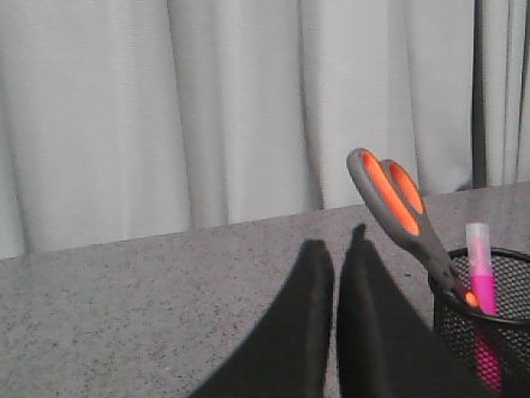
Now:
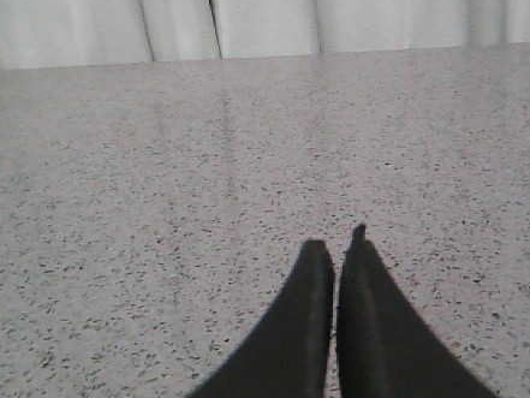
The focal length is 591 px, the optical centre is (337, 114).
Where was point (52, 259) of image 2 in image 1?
out of view
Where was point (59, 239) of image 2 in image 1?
out of view
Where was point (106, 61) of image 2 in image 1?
out of view
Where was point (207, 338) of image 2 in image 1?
out of view
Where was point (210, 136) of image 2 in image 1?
out of view
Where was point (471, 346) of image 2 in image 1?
out of view
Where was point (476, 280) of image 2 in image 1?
out of view
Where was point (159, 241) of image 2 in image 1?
out of view
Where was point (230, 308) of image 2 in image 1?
out of view
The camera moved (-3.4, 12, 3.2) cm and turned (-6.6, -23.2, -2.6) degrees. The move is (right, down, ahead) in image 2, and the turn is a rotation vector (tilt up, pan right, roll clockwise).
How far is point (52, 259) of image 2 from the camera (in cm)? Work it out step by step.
In image 1: out of view, so can't triangulate
Depth by eye ~ 30.3 cm
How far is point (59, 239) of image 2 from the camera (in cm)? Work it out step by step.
In image 1: out of view, so can't triangulate
Depth by eye ~ 31.9 cm
